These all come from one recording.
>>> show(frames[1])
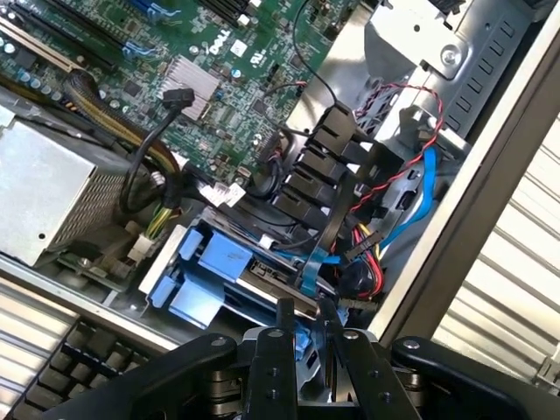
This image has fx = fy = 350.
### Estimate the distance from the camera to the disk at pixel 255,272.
Estimated at 21.7 centimetres.

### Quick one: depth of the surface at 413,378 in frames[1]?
Approximately 9.9 centimetres.

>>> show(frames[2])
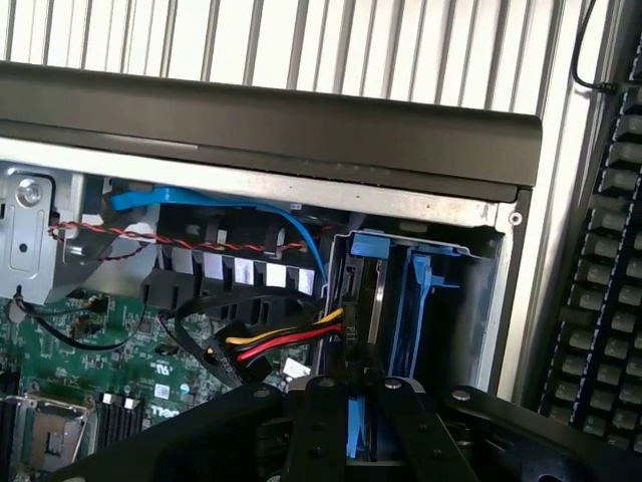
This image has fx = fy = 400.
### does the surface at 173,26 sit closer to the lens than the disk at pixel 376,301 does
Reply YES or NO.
NO

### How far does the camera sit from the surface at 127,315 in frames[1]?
About 19.3 centimetres from the camera.

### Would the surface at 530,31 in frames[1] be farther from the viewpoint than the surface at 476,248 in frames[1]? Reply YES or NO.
YES

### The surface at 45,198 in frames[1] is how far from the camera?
I'd estimate 17.6 centimetres.

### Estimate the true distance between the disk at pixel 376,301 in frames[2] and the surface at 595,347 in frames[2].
My estimate is 20.6 centimetres.

